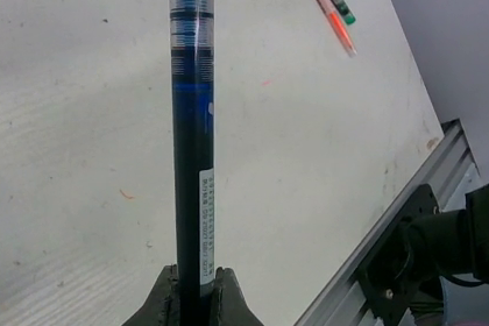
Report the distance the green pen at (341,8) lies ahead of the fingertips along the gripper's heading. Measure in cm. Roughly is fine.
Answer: roughly 40 centimeters
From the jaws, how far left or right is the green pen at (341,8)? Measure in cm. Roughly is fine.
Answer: right 13 centimeters
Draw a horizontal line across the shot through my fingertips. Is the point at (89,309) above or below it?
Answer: below
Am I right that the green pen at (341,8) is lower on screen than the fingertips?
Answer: no
